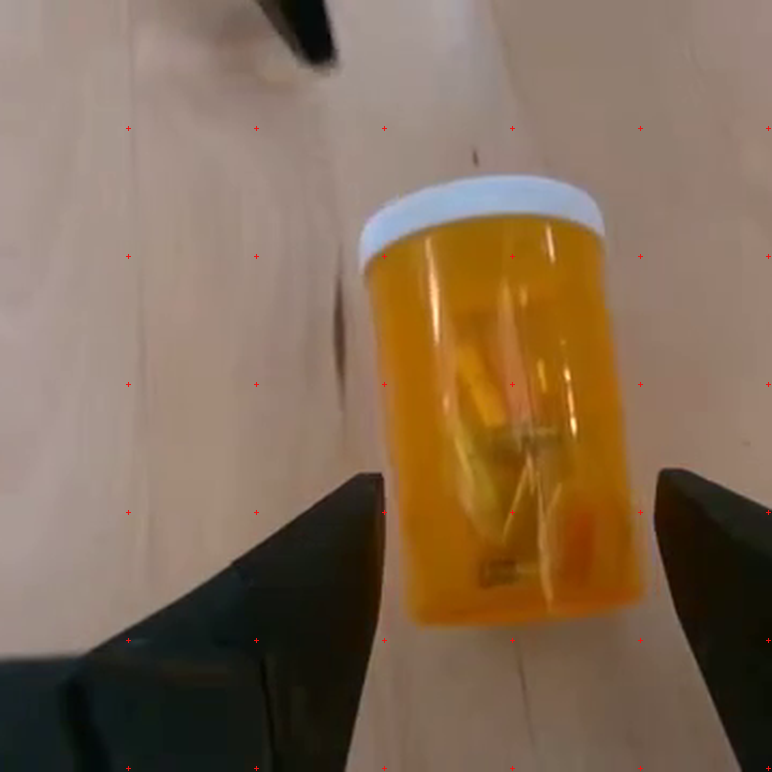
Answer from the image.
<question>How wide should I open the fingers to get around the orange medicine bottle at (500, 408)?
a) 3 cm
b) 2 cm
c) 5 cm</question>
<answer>a</answer>
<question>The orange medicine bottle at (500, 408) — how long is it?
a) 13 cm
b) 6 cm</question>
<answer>b</answer>
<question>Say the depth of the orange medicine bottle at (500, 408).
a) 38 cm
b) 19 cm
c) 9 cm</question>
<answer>c</answer>
